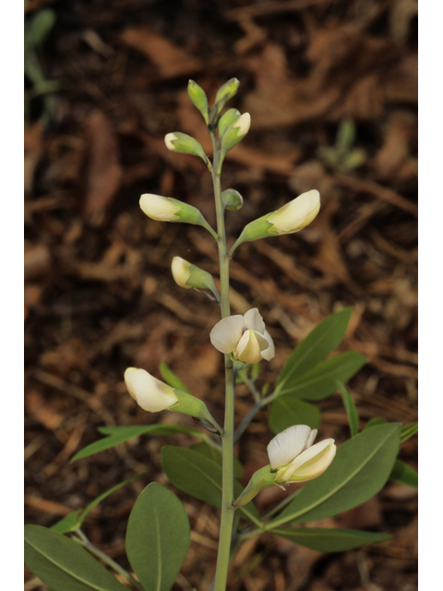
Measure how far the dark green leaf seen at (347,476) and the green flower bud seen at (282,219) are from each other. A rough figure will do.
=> 8 centimetres
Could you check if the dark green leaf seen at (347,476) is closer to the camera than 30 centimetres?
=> yes
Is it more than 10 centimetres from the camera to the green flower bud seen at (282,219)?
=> yes
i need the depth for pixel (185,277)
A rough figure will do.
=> 22 centimetres
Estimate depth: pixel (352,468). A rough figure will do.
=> 22 centimetres
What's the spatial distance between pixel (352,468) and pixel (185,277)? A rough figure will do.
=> 8 centimetres
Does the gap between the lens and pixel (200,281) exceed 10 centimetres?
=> yes
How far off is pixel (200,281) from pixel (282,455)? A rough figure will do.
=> 6 centimetres
